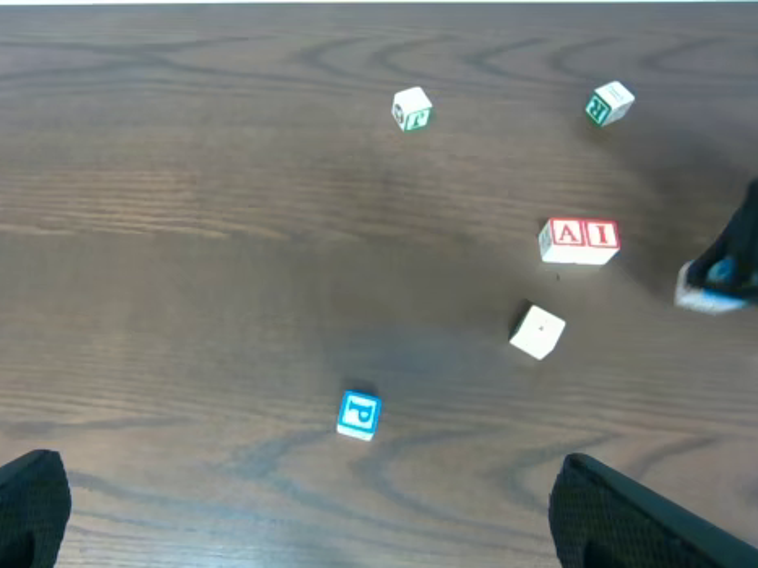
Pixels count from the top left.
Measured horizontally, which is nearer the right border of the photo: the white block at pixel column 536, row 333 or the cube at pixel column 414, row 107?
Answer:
the white block
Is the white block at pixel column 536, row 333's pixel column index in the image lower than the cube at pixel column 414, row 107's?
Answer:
no
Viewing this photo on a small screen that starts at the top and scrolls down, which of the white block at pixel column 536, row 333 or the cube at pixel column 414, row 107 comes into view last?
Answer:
the white block
